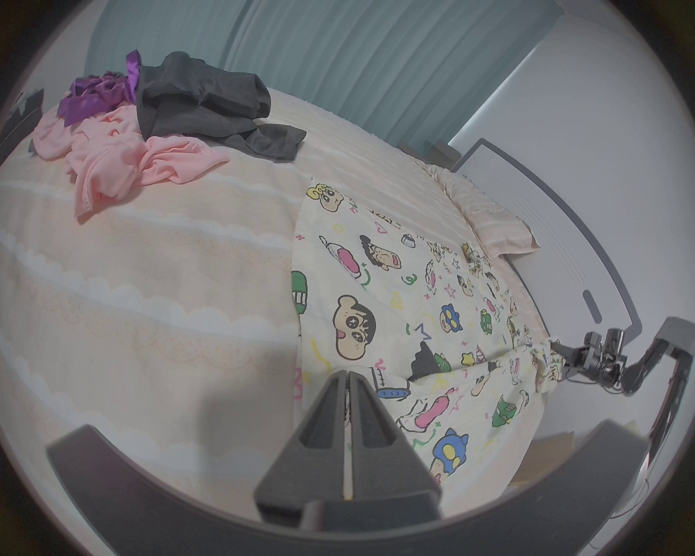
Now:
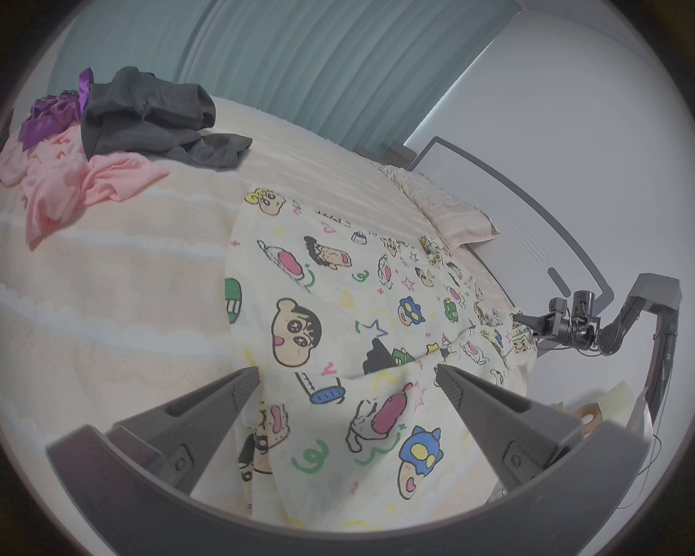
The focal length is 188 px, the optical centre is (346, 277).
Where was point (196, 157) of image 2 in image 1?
[254, 146]
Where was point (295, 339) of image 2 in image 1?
[353, 334]
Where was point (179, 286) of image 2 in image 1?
[247, 274]
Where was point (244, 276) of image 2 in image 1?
[309, 270]
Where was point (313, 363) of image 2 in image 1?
[367, 358]
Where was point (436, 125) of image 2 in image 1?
[482, 127]
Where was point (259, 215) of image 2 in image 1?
[320, 211]
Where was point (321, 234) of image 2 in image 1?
[374, 234]
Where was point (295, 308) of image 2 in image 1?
[355, 306]
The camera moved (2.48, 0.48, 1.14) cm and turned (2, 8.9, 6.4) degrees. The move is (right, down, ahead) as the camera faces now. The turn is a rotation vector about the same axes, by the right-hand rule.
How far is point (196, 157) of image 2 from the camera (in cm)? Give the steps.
Same point in image 1: (254, 146)
Lens distortion: too large to triangulate
Estimated depth: about 18.9 cm
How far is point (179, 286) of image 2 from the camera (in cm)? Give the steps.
Same point in image 1: (247, 274)
Lens distortion: too large to triangulate
Estimated depth: about 10.3 cm
